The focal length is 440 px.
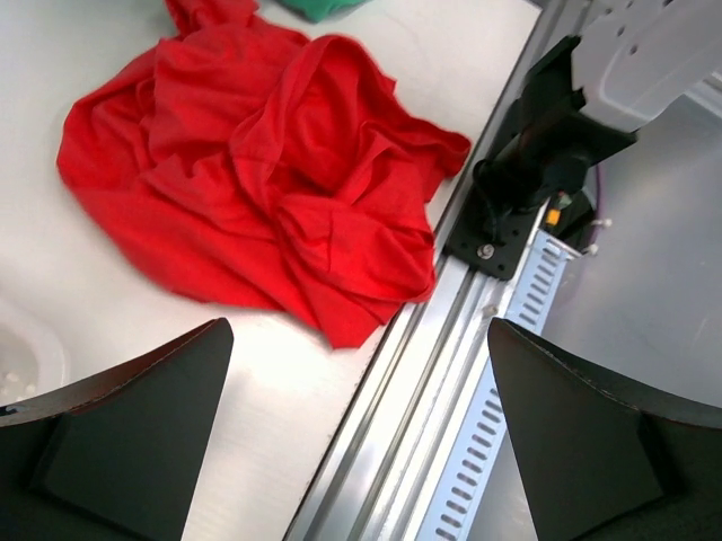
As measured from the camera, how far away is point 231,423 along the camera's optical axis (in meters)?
0.330

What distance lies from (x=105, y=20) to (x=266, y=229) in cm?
25.4

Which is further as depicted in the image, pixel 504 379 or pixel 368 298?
pixel 368 298

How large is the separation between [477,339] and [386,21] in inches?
13.49

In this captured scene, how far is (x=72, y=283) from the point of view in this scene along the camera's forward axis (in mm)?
329

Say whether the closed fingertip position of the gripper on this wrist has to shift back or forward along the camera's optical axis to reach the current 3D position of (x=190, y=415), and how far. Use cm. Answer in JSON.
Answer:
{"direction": "back", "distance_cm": 3.3}

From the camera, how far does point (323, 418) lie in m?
0.346

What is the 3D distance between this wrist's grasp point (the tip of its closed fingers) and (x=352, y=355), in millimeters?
219

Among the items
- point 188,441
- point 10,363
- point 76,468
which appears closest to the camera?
point 76,468

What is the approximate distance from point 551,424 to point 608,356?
370mm

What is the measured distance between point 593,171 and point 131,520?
1.663ft

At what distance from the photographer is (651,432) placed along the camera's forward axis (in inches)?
2.62

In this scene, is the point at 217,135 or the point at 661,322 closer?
the point at 217,135

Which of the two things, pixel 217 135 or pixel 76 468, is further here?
pixel 217 135

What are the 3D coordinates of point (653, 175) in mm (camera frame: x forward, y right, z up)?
(492, 326, 115)

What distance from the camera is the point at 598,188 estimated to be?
18.29 inches

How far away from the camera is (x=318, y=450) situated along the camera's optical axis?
33.9 centimetres

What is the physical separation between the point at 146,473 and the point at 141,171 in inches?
11.70

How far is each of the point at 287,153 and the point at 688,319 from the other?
0.431 meters

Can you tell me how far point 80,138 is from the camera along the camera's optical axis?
344mm

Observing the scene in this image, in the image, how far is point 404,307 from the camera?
38.3cm

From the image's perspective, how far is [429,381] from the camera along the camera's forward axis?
37.1cm

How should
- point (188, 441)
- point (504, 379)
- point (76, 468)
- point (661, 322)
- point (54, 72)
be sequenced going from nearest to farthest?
1. point (76, 468)
2. point (188, 441)
3. point (504, 379)
4. point (54, 72)
5. point (661, 322)

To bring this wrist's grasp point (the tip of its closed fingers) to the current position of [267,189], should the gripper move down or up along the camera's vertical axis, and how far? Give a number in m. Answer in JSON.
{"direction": "up", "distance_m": 0.082}

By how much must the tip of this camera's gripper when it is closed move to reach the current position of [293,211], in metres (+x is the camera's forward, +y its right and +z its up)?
(0.167, -0.048, 0.064)

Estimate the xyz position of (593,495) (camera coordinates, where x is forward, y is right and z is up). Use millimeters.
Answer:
(83, 44, -41)

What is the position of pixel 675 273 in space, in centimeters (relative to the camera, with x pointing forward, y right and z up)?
(46.1, 32.8, 0.5)
